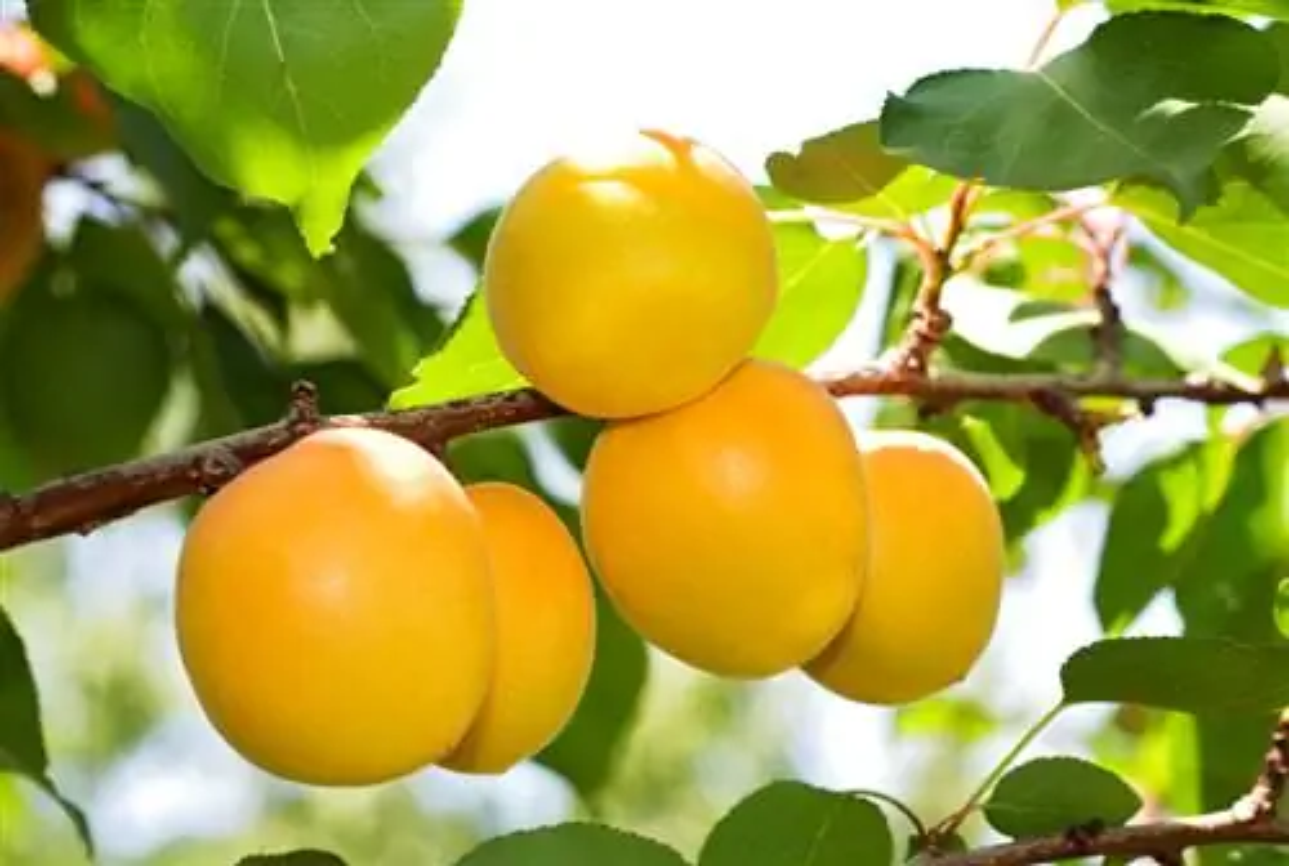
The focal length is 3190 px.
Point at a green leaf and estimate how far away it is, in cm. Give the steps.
Position in the image: (1094, 106)
Edge pixels: (882, 143), (1274, 81)
Size in the image = sqrt((1274 - 882)**2 + (143 - 81)**2) = 397 px
Physical size ~ 5.9 cm
Distance = focal length * physical size / size in the image = 3190 * 5.9 / 397 = 47.4 cm
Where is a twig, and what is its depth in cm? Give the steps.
Position in the image: (931, 289)
Edge pixels: (908, 372), (965, 184)
Size in the image = sqrt((965 - 908)**2 + (372 - 184)**2) = 196 px
Physical size ~ 3.3 cm
Distance = focal length * physical size / size in the image = 3190 * 3.3 / 196 = 53.7 cm
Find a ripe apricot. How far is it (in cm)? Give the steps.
Position in the image: (339, 609)
Edge pixels: (336, 784), (341, 431)
Size in the image = sqrt((341 - 336)**2 + (784 - 431)**2) = 353 px
Physical size ~ 4.8 cm
Distance = focal length * physical size / size in the image = 3190 * 4.8 / 353 = 43.4 cm
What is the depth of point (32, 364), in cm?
72.6
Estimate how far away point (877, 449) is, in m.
0.52
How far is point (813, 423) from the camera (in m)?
0.47
